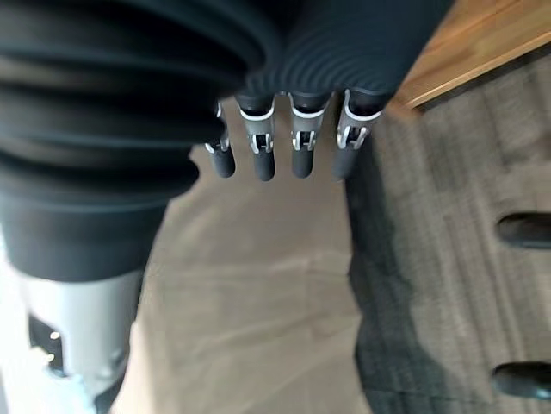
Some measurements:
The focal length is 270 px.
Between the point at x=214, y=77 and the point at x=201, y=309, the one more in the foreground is the point at x=214, y=77.
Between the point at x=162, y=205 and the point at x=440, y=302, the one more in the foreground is the point at x=162, y=205.
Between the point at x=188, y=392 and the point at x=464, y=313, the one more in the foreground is the point at x=188, y=392.
